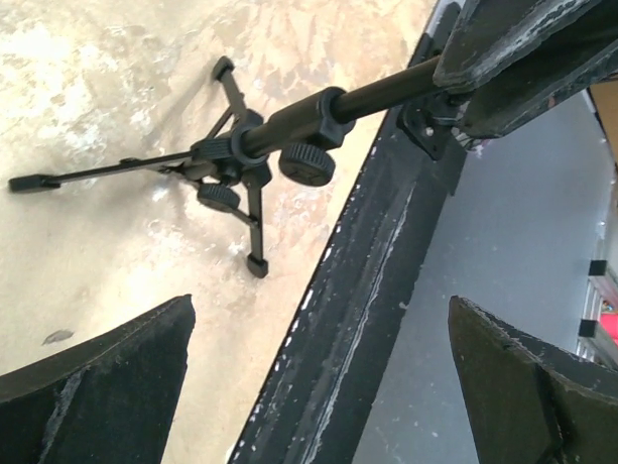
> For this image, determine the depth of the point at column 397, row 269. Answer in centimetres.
The depth is 42.0 cm.
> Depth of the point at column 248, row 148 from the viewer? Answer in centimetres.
Somewhere near 19.8 cm.
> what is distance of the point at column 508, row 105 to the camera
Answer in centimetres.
Maybe 10.9 cm.
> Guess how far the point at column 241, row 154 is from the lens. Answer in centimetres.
Looks like 20.1 cm.
